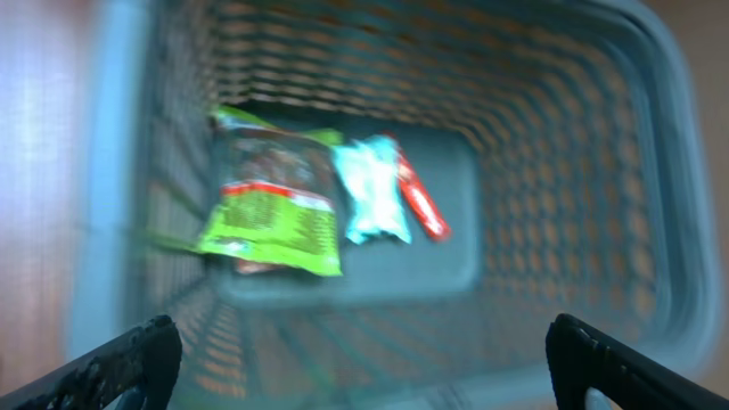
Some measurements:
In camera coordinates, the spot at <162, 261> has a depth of 224 millimetres.
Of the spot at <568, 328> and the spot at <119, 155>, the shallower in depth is the spot at <568, 328>.
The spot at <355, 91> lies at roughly 413 millimetres from the camera.
